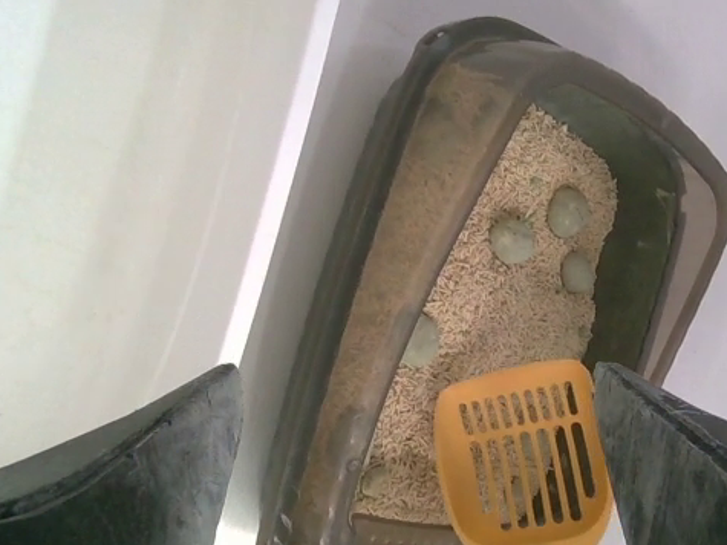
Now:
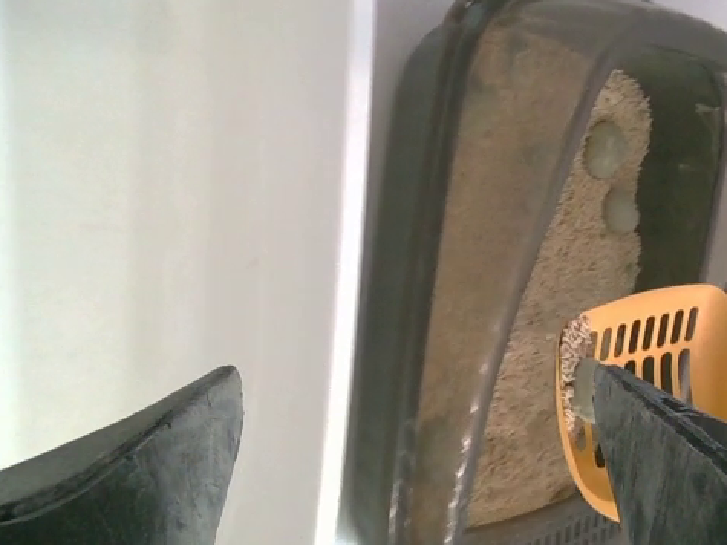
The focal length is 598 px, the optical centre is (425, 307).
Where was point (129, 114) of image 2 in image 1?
[142, 62]
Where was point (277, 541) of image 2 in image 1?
hidden
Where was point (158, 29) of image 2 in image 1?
[183, 5]
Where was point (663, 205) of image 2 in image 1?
[619, 278]
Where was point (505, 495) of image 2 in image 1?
[419, 515]
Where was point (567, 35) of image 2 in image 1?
[508, 65]
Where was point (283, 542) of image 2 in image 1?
hidden
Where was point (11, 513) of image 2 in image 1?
on the gripper
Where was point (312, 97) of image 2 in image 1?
[279, 55]
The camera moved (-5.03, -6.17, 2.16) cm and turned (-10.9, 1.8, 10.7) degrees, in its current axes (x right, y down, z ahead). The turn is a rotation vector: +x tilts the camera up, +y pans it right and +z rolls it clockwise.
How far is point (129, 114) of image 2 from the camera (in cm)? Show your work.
Match in image 1: (142, 62)
Lens distortion: small
Corrected for the turn = (142, 62) rotated by (10.9, -1.8, -10.7) degrees = (33, -21)
Shift in y = -21 - 114 = -135 px
Pixels from centre = -21 - 307 = -328 px
Depth = (focal length · move down - pixels from centre · move ahead) / shift = (598 · (-6.17) - (-328) · 2.16) / (-135) = (-3689.66 - (-708.48)) / (-135) = -2981.18 / (-135) = 22.1 cm
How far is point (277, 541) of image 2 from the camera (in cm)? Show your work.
Match in image 1: hidden, so can't triangulate
Depth ≈ 22.7 cm
